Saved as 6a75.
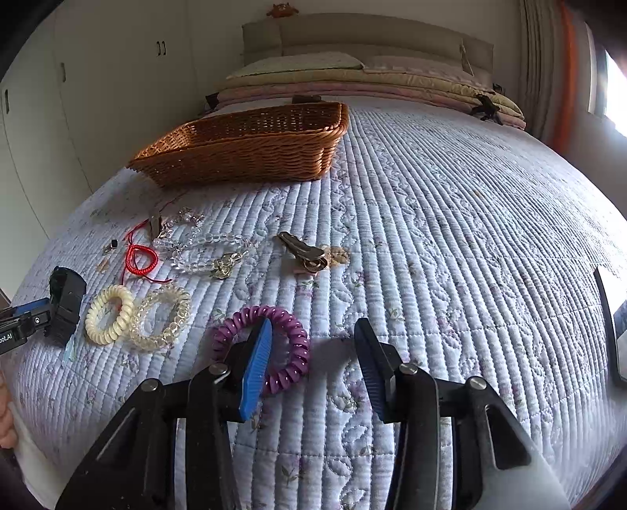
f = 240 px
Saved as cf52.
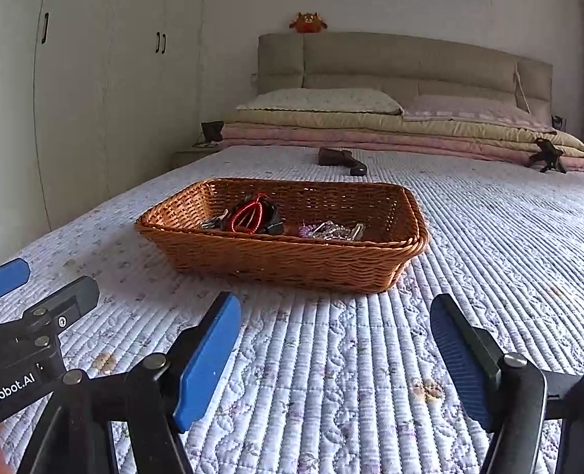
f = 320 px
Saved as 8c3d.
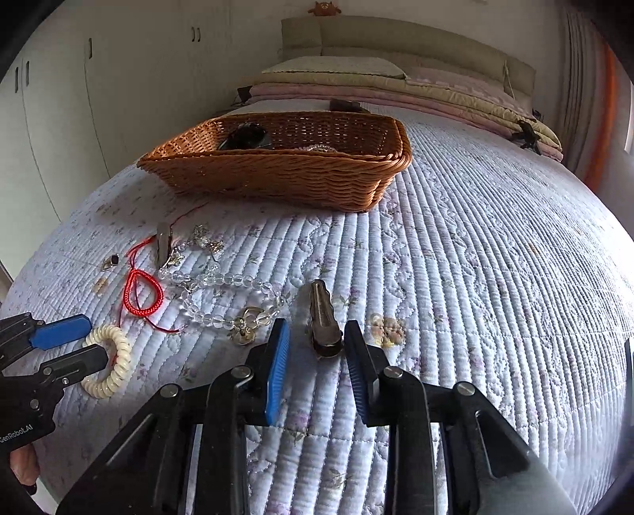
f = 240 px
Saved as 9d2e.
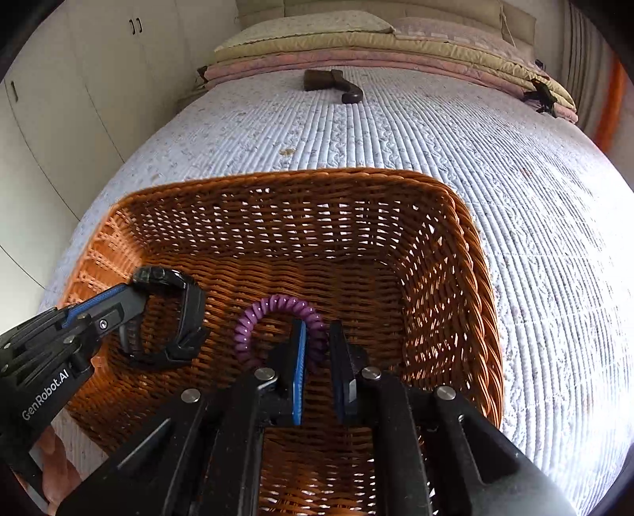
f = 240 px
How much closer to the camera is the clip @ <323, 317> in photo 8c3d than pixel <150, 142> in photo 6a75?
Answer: 1043 mm
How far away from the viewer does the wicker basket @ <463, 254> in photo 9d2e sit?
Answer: approximately 100 mm
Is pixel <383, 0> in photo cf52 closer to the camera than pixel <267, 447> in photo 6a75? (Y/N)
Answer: N
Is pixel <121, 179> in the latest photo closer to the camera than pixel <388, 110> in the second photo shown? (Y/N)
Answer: Y
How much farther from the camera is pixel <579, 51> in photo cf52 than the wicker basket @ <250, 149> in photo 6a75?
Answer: 1002 mm
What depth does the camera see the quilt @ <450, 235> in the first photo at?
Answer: approximately 185 mm
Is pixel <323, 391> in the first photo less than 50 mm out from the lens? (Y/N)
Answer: N
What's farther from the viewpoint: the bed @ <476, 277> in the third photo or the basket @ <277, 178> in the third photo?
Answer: the basket
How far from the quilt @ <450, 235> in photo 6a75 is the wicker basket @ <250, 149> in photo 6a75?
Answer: approximately 199 mm
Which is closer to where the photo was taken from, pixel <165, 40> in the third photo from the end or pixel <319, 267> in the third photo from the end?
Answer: pixel <319, 267> in the third photo from the end
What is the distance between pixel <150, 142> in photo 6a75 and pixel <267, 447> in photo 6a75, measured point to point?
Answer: approximately 1742 mm
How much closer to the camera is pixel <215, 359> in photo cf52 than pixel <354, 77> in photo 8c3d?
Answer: 786 mm
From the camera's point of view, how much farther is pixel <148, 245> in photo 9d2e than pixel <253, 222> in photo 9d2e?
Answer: approximately 30 mm
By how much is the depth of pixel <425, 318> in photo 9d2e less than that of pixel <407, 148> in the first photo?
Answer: 218 mm
